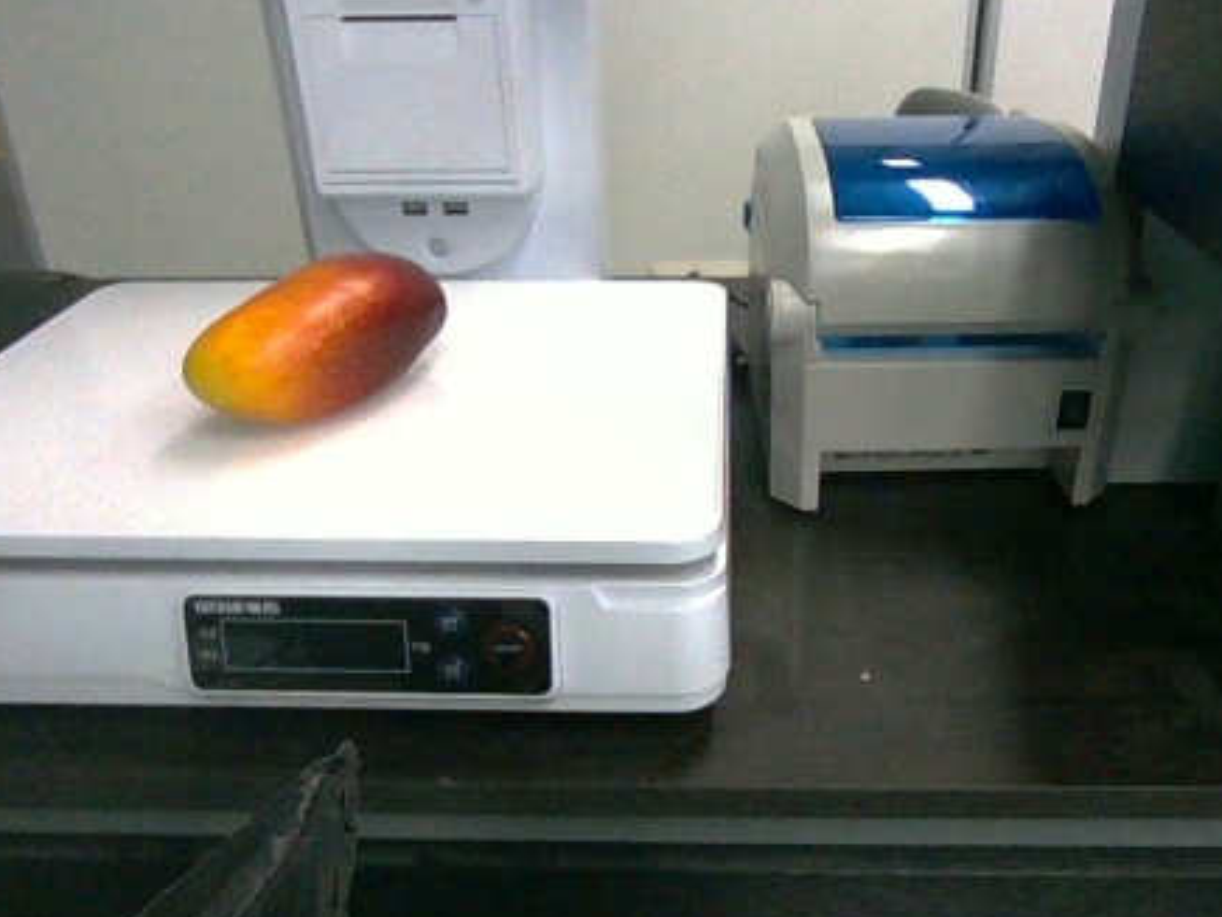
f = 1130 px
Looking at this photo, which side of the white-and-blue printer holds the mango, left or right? left
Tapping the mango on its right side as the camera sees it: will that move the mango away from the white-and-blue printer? yes
